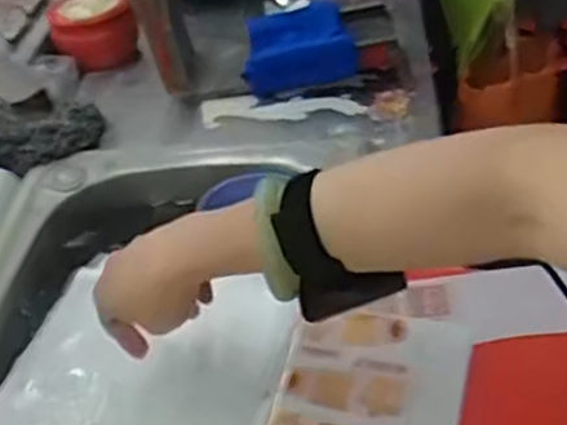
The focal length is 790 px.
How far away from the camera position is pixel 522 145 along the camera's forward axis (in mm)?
382

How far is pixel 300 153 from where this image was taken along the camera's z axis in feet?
2.690

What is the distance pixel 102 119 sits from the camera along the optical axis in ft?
2.952

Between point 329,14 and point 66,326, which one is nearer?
point 66,326

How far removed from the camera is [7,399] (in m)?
0.636

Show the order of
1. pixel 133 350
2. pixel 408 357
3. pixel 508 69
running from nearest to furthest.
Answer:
pixel 408 357 → pixel 133 350 → pixel 508 69

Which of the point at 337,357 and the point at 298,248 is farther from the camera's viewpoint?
the point at 337,357

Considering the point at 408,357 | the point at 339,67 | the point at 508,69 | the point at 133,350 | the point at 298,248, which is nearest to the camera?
the point at 298,248

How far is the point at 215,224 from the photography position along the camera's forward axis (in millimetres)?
483

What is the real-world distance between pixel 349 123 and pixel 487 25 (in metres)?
0.319

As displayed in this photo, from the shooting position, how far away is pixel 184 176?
0.814 meters

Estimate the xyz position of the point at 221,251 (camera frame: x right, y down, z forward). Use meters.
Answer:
(-0.037, 0.024, 0.481)

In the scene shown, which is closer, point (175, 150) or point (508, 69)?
point (175, 150)

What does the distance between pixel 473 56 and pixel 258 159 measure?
374 millimetres

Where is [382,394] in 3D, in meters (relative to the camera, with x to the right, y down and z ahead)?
(0.069, 0.126, 0.542)

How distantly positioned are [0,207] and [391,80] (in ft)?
1.463

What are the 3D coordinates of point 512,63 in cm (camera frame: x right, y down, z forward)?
(30.4, -19.7, 103.5)

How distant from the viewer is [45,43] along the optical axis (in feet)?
3.248

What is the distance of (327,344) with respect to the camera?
0.585m

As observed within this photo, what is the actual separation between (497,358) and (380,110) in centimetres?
38.3

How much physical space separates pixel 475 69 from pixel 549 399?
58.9 cm

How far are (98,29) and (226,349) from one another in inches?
19.15

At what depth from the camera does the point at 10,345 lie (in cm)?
68.3
